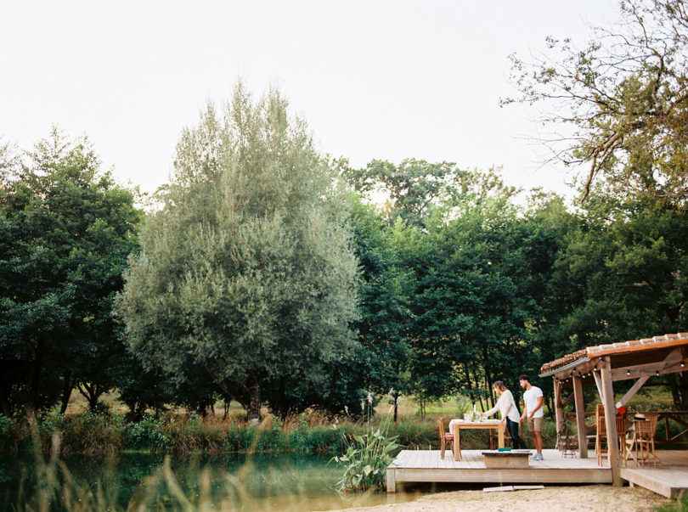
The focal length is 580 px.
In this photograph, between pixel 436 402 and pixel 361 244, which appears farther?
pixel 436 402

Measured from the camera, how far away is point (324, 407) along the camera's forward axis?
2448cm

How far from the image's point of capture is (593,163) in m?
13.3

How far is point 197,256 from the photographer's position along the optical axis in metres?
19.3

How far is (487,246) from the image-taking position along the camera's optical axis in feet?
90.8

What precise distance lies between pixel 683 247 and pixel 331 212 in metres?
13.7

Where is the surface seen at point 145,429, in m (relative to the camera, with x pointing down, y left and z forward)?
(5.13, 5.87, 17.14)

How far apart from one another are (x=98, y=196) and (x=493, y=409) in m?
18.9

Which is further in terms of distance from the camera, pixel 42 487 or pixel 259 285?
pixel 259 285

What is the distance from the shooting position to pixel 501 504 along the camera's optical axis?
329 inches

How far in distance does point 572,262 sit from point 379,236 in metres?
8.57

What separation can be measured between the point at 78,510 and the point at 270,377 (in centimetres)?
1309

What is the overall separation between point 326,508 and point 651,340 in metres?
6.04

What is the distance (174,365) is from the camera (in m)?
19.3

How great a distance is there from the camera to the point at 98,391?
25.4 metres

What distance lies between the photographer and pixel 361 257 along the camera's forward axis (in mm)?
25500

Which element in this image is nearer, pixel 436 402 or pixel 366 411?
pixel 366 411

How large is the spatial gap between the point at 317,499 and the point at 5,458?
34.1 feet

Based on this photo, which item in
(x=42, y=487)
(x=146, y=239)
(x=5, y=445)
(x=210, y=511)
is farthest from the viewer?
(x=146, y=239)

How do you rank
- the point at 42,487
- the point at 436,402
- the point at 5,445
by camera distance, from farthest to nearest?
1. the point at 436,402
2. the point at 5,445
3. the point at 42,487

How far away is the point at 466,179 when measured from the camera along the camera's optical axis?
39.2 metres

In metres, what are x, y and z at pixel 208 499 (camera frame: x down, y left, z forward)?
(4.13, 2.30, 9.82)

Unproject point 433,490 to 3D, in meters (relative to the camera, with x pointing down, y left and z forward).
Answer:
(4.36, -1.67, 10.78)
